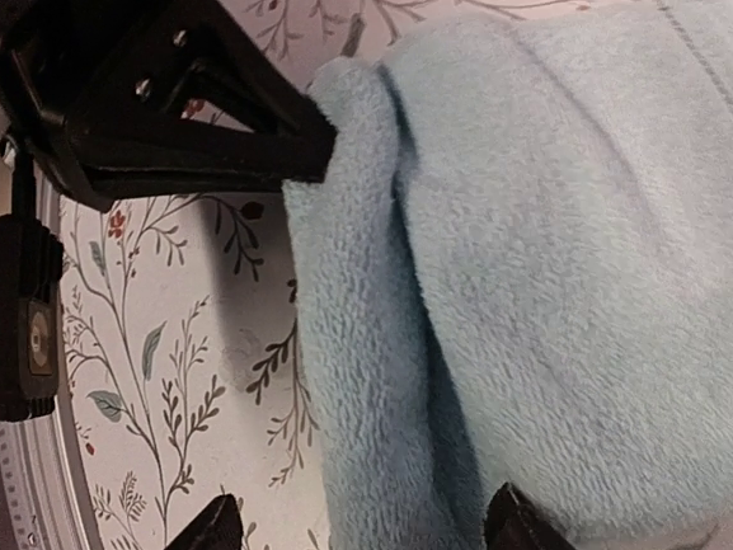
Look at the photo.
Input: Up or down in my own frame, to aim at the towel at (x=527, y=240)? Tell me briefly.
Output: Nudge it up.
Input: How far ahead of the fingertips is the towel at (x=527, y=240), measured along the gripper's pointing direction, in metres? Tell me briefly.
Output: Roughly 0.041 m ahead of the tips.
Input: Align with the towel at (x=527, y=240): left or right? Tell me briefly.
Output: From what I can see, right.
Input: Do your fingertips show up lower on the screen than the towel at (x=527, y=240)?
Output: Yes.
